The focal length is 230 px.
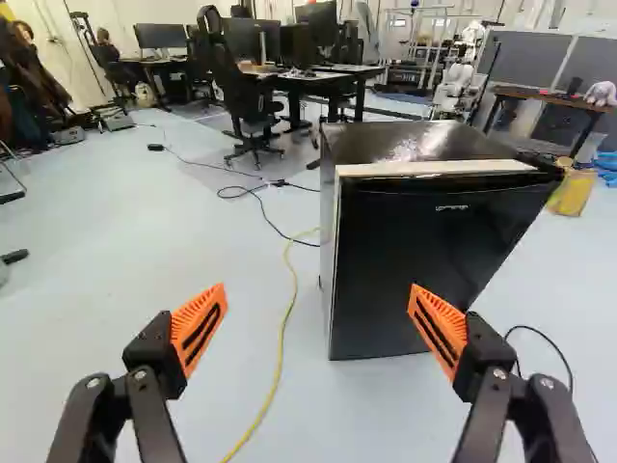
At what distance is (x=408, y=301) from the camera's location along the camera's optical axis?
0.69 metres

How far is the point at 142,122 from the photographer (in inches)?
155.82

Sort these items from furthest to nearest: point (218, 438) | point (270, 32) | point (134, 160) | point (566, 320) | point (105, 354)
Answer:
1. point (134, 160)
2. point (270, 32)
3. point (566, 320)
4. point (105, 354)
5. point (218, 438)

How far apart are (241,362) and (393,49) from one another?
722.0 centimetres

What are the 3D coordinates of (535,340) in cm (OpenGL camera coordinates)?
(97.8, -44.4, -101.1)

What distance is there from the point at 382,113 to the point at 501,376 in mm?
4920

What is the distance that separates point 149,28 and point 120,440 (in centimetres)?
497.1

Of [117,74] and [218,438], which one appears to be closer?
[218,438]

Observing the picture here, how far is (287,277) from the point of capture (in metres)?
1.26

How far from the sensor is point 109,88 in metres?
4.70

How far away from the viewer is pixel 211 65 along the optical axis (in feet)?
5.99

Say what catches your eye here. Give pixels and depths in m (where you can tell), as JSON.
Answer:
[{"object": "pale blue floor", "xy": [174, 242], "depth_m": 1.499}, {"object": "thin yellow cable", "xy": [280, 355]}, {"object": "black-legged desk", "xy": [323, 79], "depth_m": 1.612}, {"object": "black office chair", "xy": [249, 107], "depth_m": 1.928}]

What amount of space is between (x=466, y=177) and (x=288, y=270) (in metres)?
1.01

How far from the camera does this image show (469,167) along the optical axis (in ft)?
1.59

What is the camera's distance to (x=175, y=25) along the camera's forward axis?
342.1 centimetres

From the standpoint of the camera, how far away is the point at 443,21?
15.378 ft

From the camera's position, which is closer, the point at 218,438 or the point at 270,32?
the point at 218,438

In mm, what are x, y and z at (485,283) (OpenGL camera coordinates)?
(493, -124, -672)
